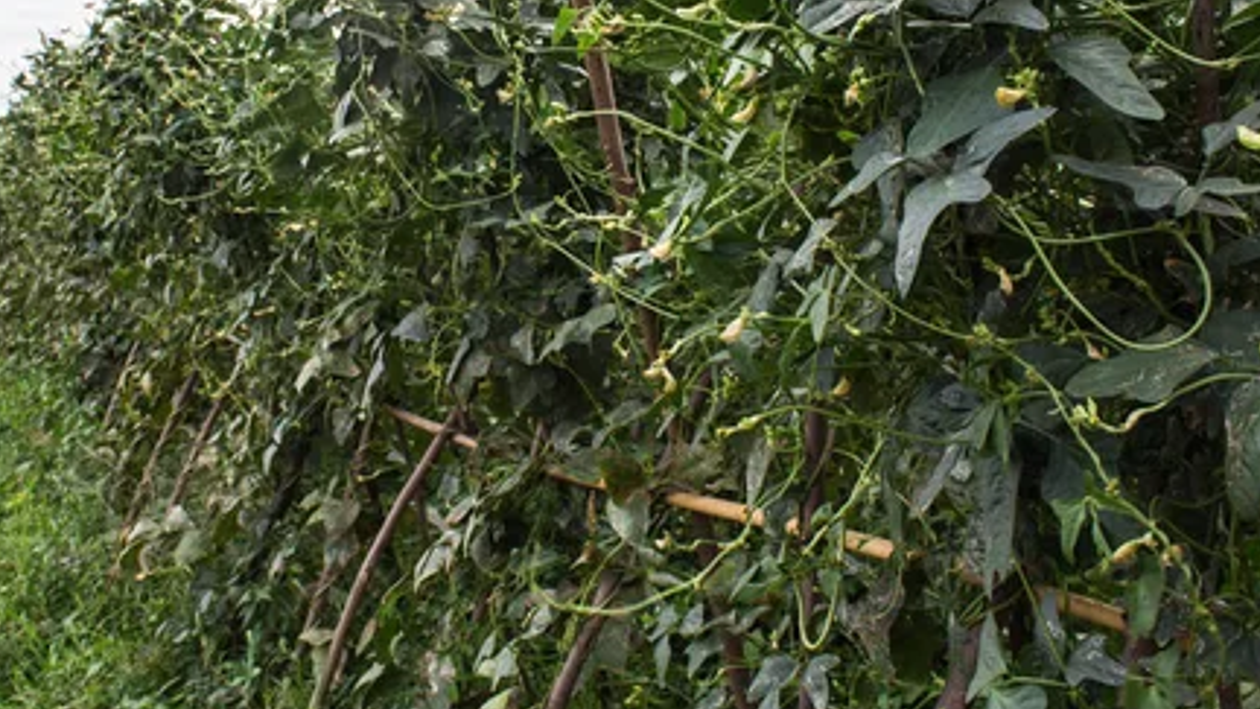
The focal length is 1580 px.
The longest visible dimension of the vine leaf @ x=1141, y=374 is 0.4 feet.
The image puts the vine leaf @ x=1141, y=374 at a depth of 4.3 feet.
